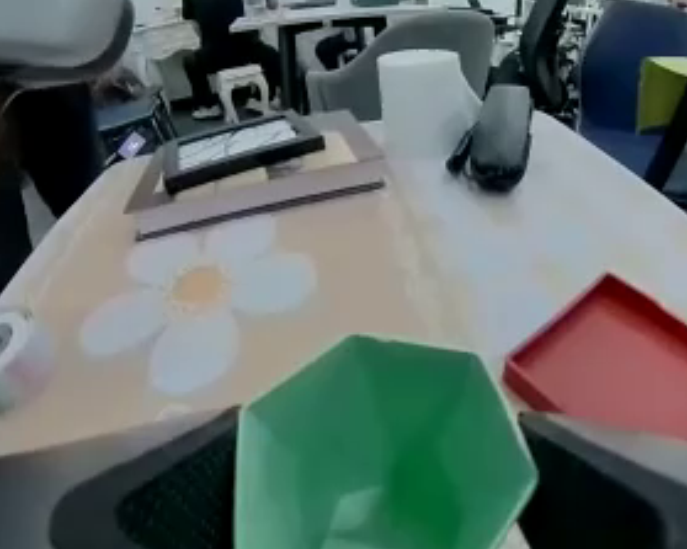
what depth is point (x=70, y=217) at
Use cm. 36.6 centimetres.
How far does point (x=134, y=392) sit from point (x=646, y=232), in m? 0.375 metres.
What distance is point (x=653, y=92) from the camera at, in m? 0.439 metres.
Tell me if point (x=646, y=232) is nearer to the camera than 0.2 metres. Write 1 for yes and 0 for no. 0
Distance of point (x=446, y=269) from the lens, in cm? 24.5 centimetres.
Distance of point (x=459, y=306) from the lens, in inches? 8.7 inches.
